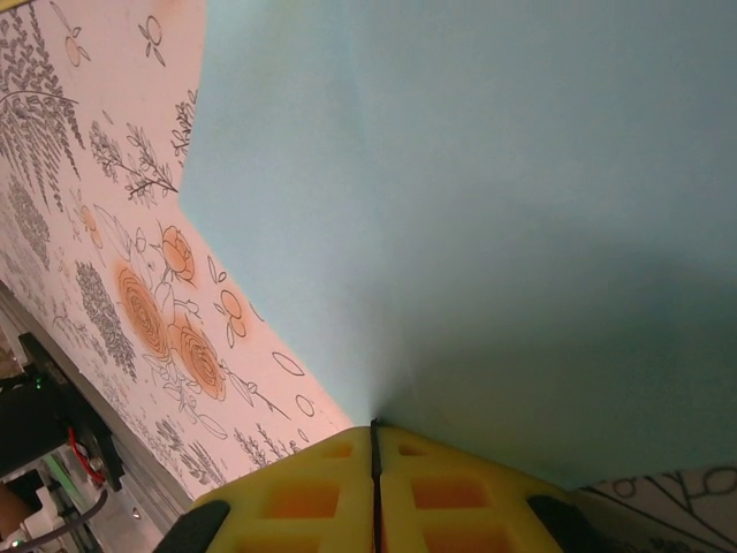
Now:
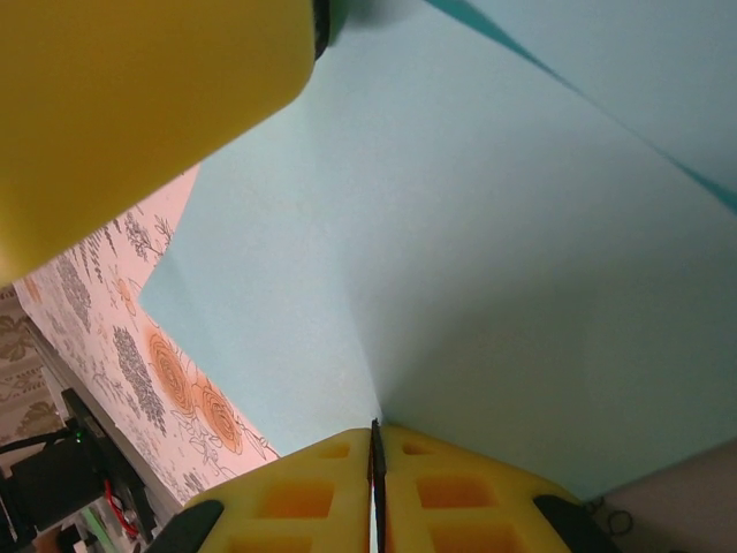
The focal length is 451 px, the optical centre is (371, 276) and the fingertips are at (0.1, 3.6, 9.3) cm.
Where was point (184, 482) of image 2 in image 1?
[156, 430]
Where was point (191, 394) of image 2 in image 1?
[167, 336]
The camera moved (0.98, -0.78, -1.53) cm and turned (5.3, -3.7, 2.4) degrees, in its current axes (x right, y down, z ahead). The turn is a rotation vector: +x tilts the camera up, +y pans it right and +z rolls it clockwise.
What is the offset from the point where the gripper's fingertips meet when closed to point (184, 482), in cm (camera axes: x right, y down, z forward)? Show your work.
Same point in image 1: (156, 430)
Lens distortion: small
With the camera's turn undone = (156, 430) rotated by (-5.3, 3.7, -2.4) degrees = (191, 482)
Disparity in x = 191 - 184 = 7 px, too small to triangulate
Depth ≈ 23.8 cm
Right of the camera ≈ -10.0 cm
Down from the camera ≈ 11.0 cm
Offset = (right, down, depth) - fingertips = (-10.0, 11.0, 23.8) - (0.1, 3.6, 9.3) = (-10.1, 7.4, 14.5) cm
Between the fingers? no
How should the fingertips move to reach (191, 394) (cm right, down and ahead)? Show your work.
Same point in image 1: (167, 336)
Lens distortion: small
With the camera's turn undone = (167, 336) rotated by (-5.3, 3.7, -2.4) degrees = (201, 385)
Disparity in x = 201 - 191 = 10 px
Pixels from centre = 201 - 371 = -170 px
Depth = (focal length · move right - pixels from centre · move ahead) / disparity = (451 · 0.98 - (-170) · (-1.53)) / 10 = (441.98 - 260.1) / 10 = 181.88 / 10 = 18.2 cm
Right of the camera = (x - centre x) · depth / focal length = (191 - 371) · 18.2 / 451 = -7.3 cm
Down from the camera = (y - centre y) · depth / focal length = (394 - 276) · 18.2 / 451 = 4.8 cm
Offset = (right, down, depth) - fingertips = (-7.3, 4.8, 18.2) - (0.1, 3.6, 9.3) = (-7.4, 1.2, 8.9) cm
Between the fingers? no
